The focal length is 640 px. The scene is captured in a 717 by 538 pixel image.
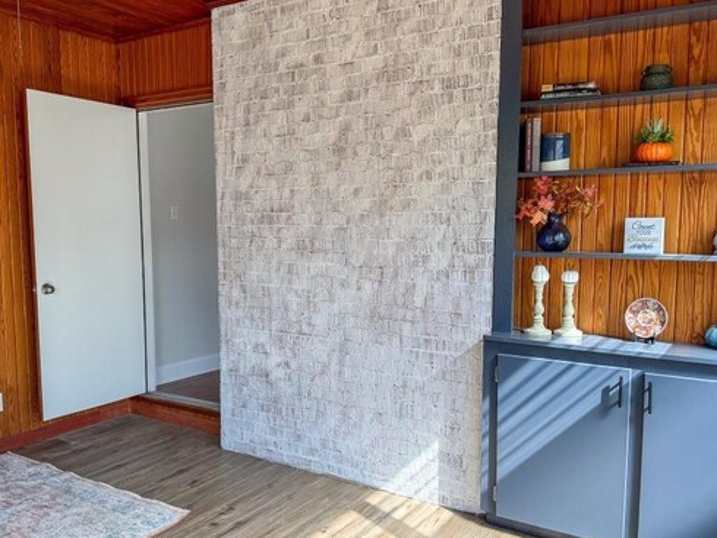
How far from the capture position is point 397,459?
3.16 m

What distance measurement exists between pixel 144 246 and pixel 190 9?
1.62 meters

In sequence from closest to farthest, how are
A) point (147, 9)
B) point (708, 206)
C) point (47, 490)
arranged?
point (708, 206) < point (47, 490) < point (147, 9)

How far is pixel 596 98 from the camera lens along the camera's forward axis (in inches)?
104

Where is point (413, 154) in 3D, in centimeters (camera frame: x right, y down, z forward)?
(26, -54, 304)

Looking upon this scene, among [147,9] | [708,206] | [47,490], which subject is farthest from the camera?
[147,9]

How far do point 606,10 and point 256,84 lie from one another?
1.78 m

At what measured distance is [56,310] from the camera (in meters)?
3.88

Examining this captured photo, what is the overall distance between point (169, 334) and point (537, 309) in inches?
128

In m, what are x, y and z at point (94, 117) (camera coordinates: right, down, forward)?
(-1.69, -0.97, 4.08)

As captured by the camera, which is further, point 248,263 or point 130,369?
point 130,369

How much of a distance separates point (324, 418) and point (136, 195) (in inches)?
84.3

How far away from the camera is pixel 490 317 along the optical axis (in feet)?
9.40

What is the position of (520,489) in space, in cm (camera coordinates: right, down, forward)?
(70, 95, 274)

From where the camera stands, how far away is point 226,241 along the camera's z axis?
12.2 feet

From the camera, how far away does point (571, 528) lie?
263cm

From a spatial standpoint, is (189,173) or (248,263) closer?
(248,263)

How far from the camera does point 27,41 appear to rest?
3.91 m

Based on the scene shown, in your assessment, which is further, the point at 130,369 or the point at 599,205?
the point at 130,369

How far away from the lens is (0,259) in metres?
3.77

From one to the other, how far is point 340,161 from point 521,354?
51.8 inches

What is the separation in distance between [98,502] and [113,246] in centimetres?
180

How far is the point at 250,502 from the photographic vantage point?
3087 mm
